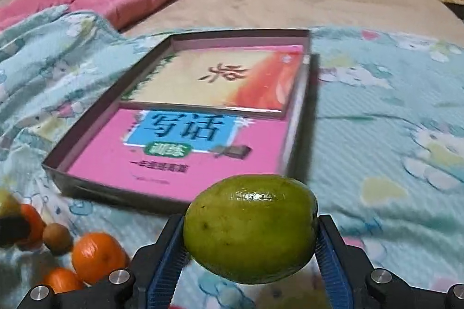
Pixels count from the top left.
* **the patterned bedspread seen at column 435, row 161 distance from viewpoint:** 20.0 cm.
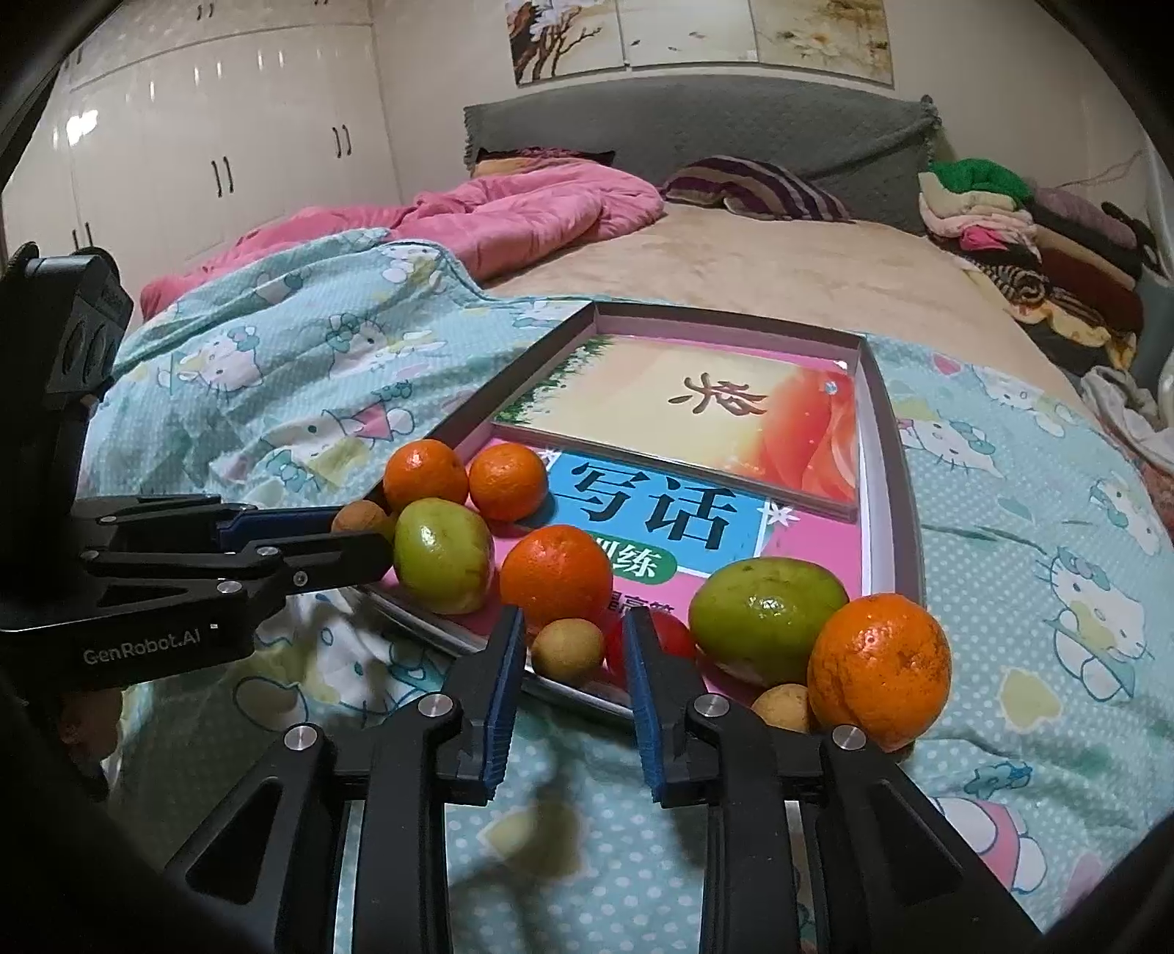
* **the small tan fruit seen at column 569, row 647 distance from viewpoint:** 13.1 cm.
